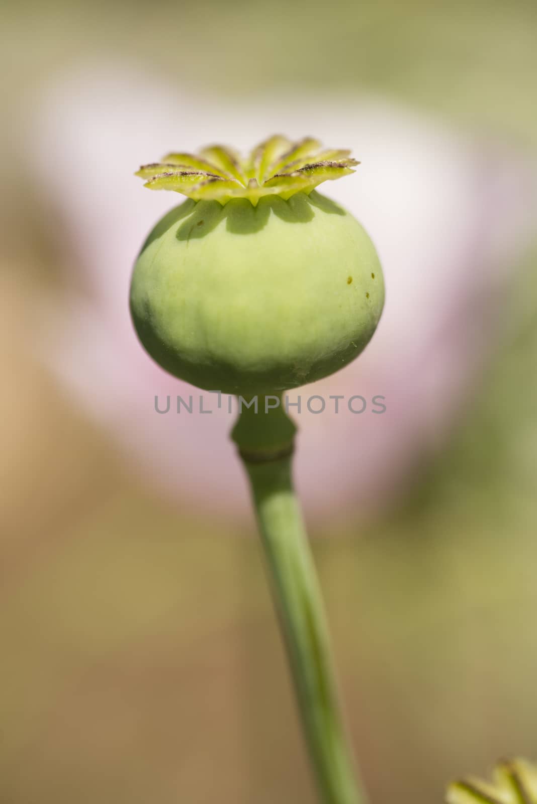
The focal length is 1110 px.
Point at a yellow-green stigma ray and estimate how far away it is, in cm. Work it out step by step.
Location: (248, 171)
Edges: (136, 175), (358, 163)
Apparent span = √((358 − 136)² + (175 − 163)²) = 222 px
Actual span ≈ 3.4 cm
Depth = focal length × actual span ÷ apparent span = 1110 × 3.4 ÷ 222 = 17.0 cm
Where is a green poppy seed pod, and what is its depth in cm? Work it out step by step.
Location: (256, 273)
Edges: (244, 396), (272, 137)
Apparent span = √((272 − 244)² + (396 − 137)²) = 261 px
Actual span ≈ 3.8 cm
Depth = focal length × actual span ÷ apparent span = 1110 × 3.8 ÷ 261 = 16.2 cm
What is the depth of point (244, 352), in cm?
15.8
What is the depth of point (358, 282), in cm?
16.3
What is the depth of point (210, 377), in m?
0.162
